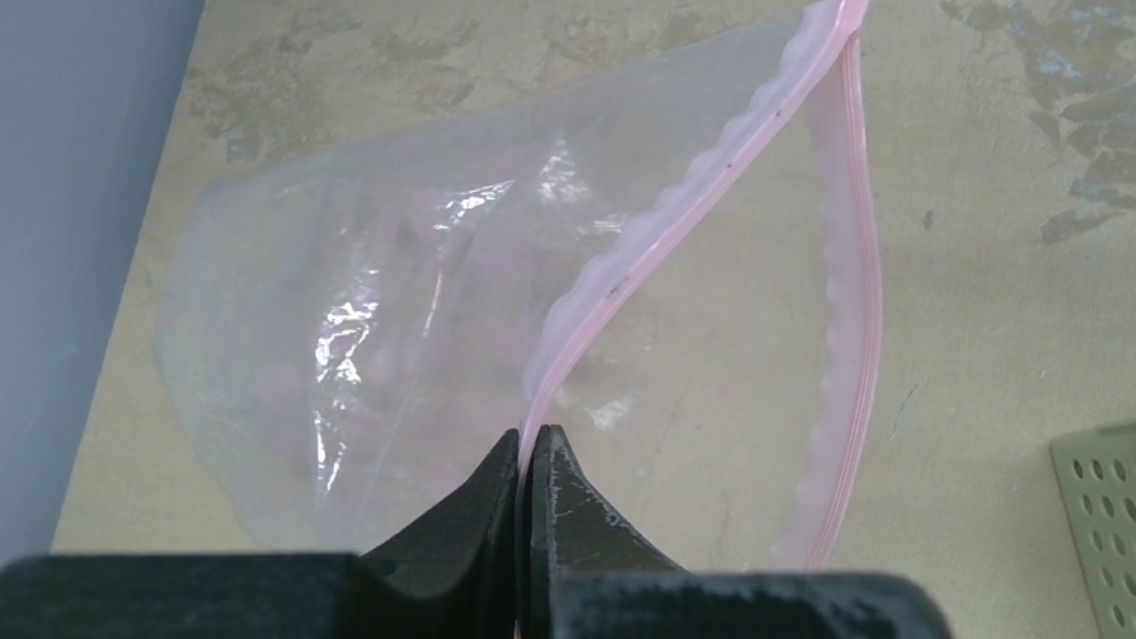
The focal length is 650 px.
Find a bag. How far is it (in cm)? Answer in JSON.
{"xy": [407, 271], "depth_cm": 38.0}
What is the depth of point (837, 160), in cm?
34.7
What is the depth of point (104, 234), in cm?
42.9
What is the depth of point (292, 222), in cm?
40.1
